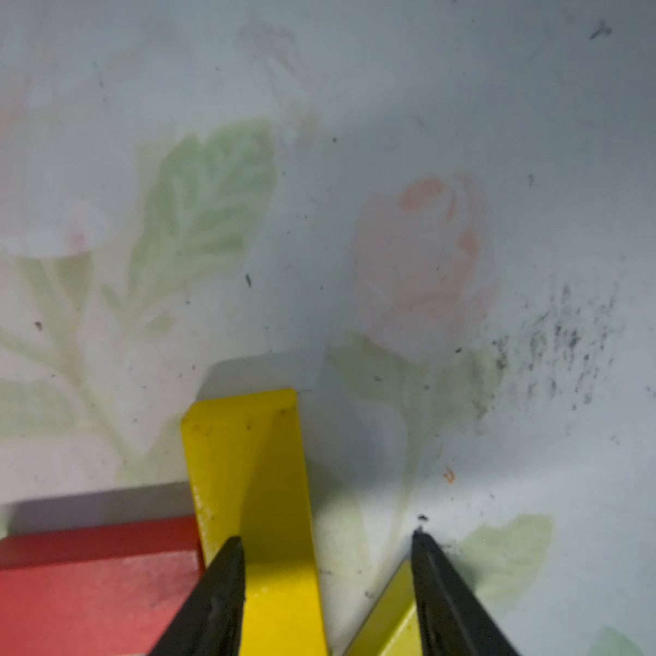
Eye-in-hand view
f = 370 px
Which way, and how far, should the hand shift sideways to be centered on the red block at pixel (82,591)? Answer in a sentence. The left/right gap between the gripper fingers and the red block at pixel (82,591) measures 63 mm left.
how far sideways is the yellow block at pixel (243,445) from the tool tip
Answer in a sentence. Taken left-right from the claw, the yellow block at pixel (243,445) is located 19 mm left.
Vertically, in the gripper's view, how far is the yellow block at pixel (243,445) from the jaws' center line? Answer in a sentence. Measured in the wrist cam image, the yellow block at pixel (243,445)'s vertical distance from the end effector's aim line is 22 mm up.
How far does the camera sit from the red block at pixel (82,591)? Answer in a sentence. The distance between the lens and the red block at pixel (82,591) is 98 mm.
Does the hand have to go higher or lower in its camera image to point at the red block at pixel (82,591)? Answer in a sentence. In the camera picture, the jaws need to travel toward the red block at pixel (82,591) by going down.
